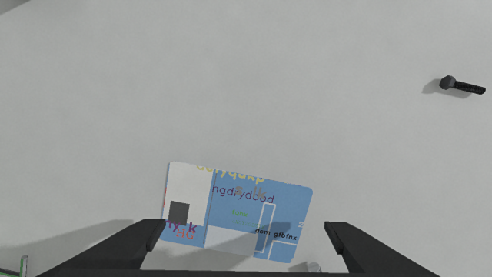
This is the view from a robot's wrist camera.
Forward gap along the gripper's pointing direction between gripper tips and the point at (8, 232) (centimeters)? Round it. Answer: 2 centimetres
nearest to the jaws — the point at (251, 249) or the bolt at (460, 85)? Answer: the point at (251, 249)
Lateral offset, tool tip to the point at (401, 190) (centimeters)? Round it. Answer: right 9 centimetres
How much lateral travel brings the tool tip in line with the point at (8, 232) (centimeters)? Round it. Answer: left 15 centimetres
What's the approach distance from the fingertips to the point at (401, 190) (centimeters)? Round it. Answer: 2 centimetres
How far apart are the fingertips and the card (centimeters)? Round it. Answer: 2 centimetres
